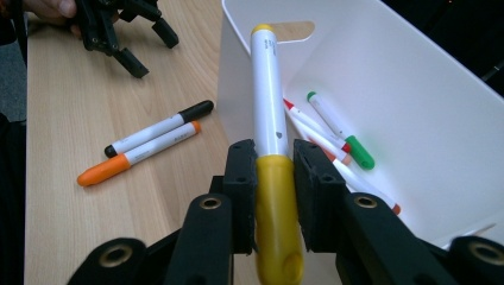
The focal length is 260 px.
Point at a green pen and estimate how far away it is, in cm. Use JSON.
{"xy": [359, 153], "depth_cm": 31.5}
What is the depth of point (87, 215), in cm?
23.7
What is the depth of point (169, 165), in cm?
28.2
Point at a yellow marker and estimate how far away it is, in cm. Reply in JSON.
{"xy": [278, 259], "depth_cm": 8.3}
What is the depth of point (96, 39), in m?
0.297
